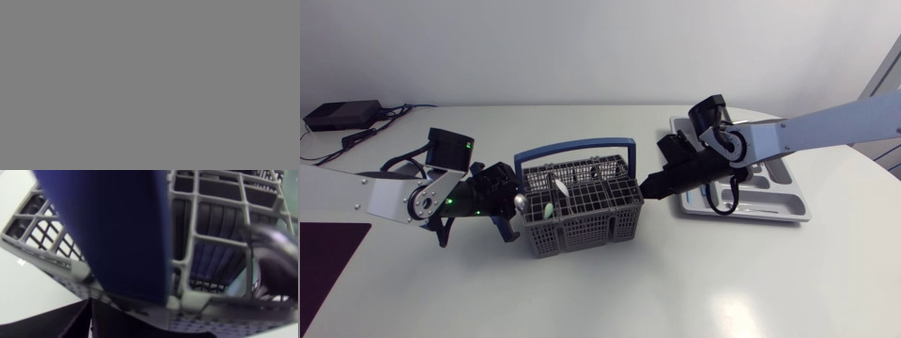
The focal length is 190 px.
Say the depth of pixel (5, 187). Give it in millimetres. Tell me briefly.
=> 336 mm or so.
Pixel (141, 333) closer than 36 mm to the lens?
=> nope
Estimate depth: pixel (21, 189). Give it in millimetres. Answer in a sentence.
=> I'd estimate 311 mm.
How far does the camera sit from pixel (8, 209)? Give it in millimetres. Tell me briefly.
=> Maybe 285 mm.
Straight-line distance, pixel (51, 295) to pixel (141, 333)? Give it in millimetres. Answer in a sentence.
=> I get 170 mm.
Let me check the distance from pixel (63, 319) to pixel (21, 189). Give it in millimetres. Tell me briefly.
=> About 377 mm apart.
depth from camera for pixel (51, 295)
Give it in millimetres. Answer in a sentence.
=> Pixel (51, 295) sits about 184 mm away.
